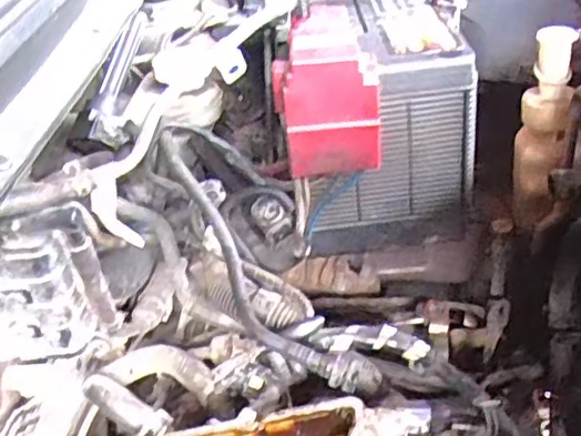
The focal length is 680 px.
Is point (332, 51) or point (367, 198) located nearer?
point (332, 51)

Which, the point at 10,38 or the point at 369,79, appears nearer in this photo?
the point at 10,38

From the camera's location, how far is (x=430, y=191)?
637 mm

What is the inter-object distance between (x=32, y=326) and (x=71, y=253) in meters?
0.065

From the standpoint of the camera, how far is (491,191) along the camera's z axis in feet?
2.970

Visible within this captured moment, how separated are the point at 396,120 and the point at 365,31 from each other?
0.097 m

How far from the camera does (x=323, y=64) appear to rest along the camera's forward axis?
0.498 m

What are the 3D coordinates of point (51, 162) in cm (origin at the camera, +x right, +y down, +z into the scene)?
(-23.8, -5.6, 68.3)

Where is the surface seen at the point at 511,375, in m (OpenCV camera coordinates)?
(0.211, 0.149, 0.644)

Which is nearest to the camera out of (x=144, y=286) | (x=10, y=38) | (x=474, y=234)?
(x=10, y=38)

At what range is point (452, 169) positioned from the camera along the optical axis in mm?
626

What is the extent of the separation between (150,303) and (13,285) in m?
0.267

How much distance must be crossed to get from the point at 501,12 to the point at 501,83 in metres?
0.090

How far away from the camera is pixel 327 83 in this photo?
20.05 inches

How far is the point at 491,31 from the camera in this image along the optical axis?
0.839m

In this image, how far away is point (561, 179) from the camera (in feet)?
2.017

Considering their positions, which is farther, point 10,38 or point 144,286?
point 144,286

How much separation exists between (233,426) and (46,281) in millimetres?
173

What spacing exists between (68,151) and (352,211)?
0.289 metres

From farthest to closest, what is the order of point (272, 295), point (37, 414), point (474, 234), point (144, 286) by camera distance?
point (474, 234) → point (144, 286) → point (37, 414) → point (272, 295)

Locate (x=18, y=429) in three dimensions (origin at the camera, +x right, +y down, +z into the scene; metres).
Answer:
(-0.231, 0.180, 0.594)

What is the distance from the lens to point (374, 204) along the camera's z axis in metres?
0.640

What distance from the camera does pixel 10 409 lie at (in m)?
0.628
